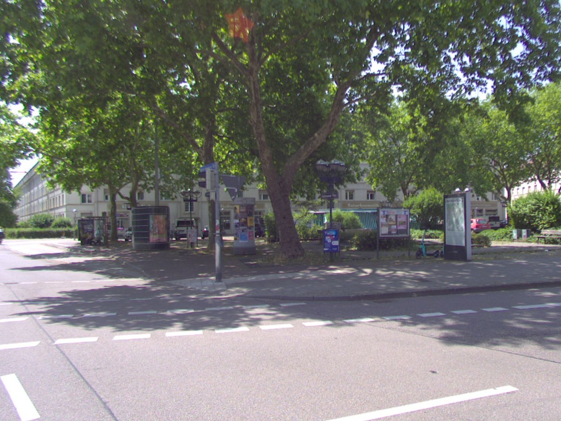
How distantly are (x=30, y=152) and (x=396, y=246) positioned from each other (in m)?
28.1

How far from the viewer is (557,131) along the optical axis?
1852 inches

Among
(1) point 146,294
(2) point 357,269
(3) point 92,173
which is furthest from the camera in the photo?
(3) point 92,173

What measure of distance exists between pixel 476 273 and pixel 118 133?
85.8 ft

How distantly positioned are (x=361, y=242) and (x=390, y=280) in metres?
9.65

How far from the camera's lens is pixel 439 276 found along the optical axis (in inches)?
457

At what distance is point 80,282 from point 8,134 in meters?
25.9

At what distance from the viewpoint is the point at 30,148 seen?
106ft

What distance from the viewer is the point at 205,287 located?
12.1m

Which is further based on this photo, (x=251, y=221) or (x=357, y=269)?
(x=251, y=221)

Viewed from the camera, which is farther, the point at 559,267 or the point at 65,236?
the point at 65,236

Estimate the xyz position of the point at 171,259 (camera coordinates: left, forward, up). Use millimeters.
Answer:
(5122, 21458, -2294)

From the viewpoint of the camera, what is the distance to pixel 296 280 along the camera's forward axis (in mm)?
12217

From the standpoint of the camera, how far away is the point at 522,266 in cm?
1318

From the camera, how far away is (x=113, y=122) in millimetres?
29549

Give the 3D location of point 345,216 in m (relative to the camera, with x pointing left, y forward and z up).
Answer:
(-5.20, 34.24, -0.50)

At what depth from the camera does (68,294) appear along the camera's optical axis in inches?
438

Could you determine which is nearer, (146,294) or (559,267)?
(146,294)

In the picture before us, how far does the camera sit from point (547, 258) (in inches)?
601

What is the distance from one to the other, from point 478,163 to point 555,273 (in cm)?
4768

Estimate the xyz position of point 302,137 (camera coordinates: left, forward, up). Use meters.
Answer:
(-1.37, 26.60, 4.34)

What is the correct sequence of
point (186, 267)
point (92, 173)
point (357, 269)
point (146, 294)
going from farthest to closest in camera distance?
point (92, 173) > point (186, 267) > point (357, 269) > point (146, 294)

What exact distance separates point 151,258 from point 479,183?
34.3 m
